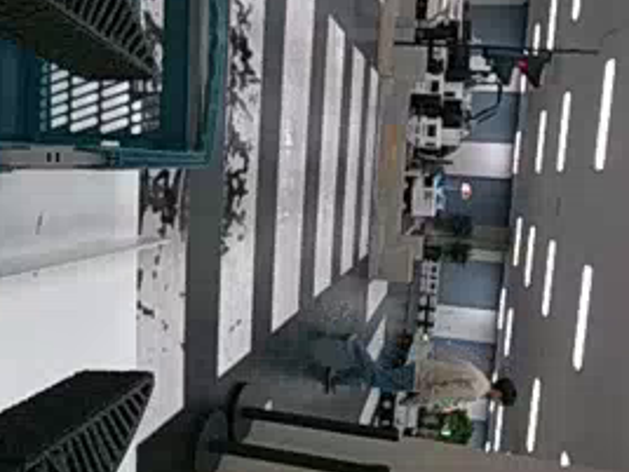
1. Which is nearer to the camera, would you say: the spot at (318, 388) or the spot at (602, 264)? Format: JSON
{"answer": "spot at (318, 388)"}
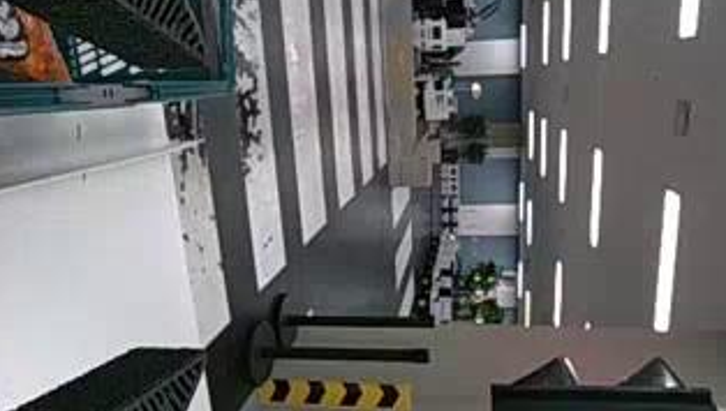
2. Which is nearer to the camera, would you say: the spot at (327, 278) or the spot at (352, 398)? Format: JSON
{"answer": "spot at (352, 398)"}
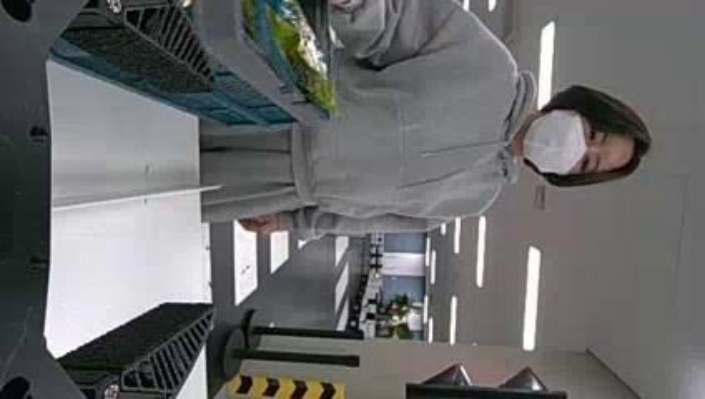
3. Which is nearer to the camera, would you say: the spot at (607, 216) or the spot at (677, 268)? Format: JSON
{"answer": "spot at (677, 268)"}
